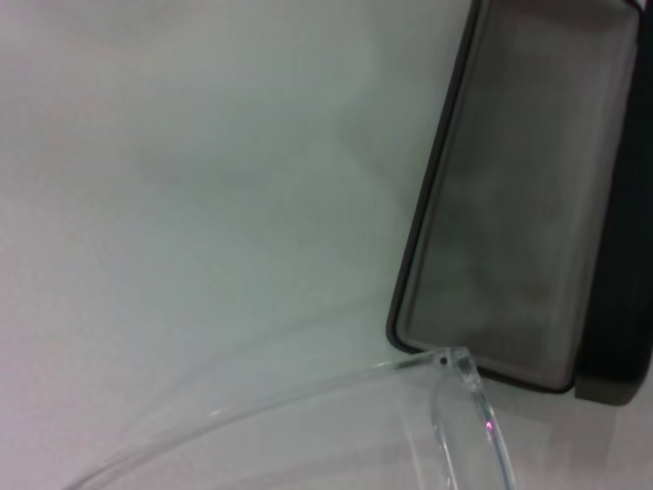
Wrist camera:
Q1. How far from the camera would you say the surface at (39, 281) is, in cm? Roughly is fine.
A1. Roughly 25 cm from the viewpoint.

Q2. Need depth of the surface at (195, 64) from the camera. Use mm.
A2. It's about 275 mm away.

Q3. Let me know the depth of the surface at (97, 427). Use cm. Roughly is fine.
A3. It's about 24 cm away.

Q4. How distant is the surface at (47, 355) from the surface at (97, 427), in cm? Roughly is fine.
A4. Straight line: 3 cm.

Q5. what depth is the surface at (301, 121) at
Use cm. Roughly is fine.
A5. Looks like 28 cm.

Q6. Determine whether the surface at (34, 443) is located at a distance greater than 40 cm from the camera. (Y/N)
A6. N.

